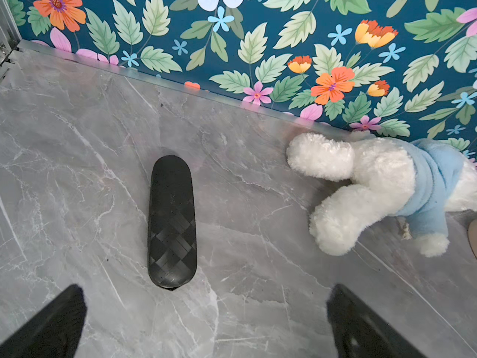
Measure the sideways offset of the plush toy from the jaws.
29.8 cm to the right
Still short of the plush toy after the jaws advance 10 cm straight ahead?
Yes
